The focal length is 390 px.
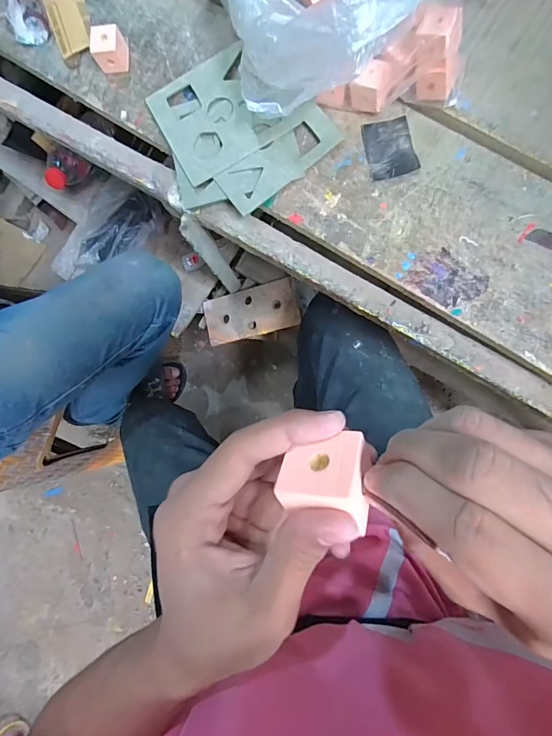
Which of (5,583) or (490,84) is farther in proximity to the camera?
(5,583)

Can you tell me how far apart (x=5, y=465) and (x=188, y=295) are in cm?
42.8

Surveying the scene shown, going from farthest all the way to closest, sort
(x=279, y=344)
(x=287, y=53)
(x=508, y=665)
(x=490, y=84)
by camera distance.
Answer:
(x=279, y=344)
(x=490, y=84)
(x=287, y=53)
(x=508, y=665)

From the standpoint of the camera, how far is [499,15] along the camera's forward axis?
0.42 m

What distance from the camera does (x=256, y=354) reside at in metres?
1.07

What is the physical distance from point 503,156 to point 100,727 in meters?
0.58

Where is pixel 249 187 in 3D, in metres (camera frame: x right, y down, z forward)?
(-0.030, -0.198, 0.423)

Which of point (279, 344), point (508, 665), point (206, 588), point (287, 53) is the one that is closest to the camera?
point (206, 588)

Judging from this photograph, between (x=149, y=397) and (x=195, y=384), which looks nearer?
(x=149, y=397)

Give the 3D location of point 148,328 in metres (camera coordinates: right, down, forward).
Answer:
(-0.164, -0.051, 0.495)

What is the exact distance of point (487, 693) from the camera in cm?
20.6

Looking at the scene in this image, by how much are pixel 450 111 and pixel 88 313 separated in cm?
45.4

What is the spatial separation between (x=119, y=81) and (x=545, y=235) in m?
0.51

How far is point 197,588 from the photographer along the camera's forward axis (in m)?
0.15

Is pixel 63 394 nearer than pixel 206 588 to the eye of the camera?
No

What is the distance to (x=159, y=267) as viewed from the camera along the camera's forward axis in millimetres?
499

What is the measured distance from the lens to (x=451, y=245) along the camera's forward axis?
403 mm

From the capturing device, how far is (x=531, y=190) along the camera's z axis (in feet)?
1.31

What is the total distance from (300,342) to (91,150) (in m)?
0.39

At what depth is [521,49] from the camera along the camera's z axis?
0.41 meters

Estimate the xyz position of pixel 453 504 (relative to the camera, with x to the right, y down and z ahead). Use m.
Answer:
(0.055, 0.042, 0.120)

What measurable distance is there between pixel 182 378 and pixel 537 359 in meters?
0.70

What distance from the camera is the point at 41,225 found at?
113.6 cm
